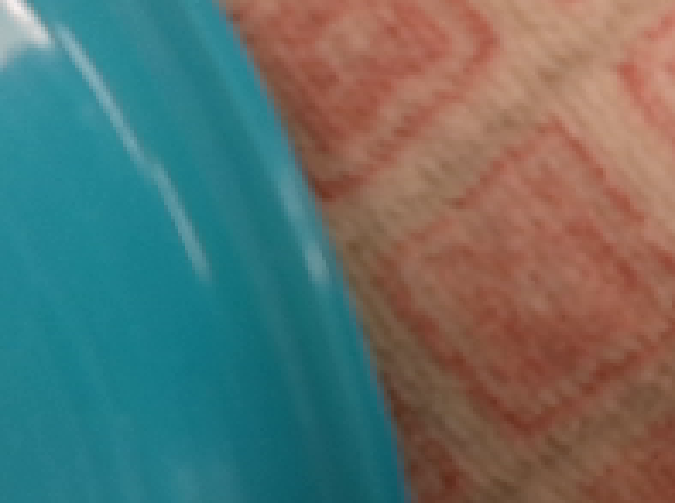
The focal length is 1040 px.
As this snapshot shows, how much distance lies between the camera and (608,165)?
0.247 ft

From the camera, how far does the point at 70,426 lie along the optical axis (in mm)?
85

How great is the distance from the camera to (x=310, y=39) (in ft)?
0.265

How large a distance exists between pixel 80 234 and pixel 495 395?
35mm

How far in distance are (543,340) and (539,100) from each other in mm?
17

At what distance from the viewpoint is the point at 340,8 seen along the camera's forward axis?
80 millimetres

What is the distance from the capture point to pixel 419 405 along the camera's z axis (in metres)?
0.081

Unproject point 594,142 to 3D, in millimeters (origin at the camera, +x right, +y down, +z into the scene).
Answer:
(18, -8, 75)

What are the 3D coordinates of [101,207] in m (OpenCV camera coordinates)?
(-0.019, -0.004, 0.083)

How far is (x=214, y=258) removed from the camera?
0.081 meters

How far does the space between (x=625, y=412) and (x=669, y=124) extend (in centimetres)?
2.1

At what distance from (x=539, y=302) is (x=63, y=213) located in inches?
1.50

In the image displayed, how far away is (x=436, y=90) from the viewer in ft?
0.256

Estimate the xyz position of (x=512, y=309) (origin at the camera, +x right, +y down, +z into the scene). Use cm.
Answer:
(1.3, 0.4, 7.8)

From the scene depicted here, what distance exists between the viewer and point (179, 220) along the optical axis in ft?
0.267

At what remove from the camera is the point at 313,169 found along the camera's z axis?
0.267 feet

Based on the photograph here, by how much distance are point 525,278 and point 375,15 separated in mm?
22
